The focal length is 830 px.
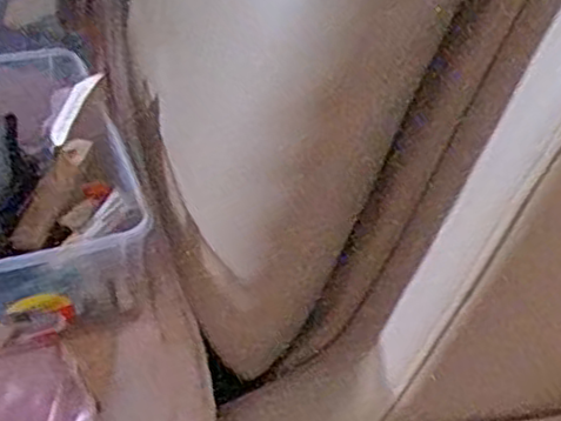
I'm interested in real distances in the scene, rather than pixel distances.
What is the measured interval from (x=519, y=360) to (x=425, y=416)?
0.223ft

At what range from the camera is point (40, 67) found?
2.571 ft

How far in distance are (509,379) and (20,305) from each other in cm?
32.0

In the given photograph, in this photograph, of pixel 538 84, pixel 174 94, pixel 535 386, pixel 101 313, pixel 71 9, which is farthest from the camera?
pixel 174 94

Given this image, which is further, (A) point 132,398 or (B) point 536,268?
(A) point 132,398

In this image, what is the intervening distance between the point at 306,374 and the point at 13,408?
206 mm

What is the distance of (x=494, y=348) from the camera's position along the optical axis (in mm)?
505

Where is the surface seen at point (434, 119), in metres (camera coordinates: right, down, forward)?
(0.094, -0.056, 0.511)

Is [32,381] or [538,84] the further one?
[32,381]

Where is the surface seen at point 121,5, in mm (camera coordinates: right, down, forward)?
(-164, -211, 850)

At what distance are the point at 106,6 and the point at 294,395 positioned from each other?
473mm

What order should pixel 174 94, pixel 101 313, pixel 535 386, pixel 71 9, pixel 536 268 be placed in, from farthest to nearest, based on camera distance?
pixel 174 94
pixel 71 9
pixel 101 313
pixel 535 386
pixel 536 268

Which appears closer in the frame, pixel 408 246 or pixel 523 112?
pixel 523 112

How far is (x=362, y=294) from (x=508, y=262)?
0.480 ft

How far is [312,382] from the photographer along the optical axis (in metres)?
0.594

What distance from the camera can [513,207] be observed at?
43.2cm

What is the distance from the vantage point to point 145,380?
0.605m

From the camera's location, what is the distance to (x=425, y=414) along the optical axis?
0.526 metres

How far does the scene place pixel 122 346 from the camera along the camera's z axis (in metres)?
0.597

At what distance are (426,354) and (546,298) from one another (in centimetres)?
7.7

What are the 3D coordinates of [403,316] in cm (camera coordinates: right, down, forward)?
(7.6, 6.6, 51.6)

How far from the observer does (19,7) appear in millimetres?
822

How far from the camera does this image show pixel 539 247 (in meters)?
0.457
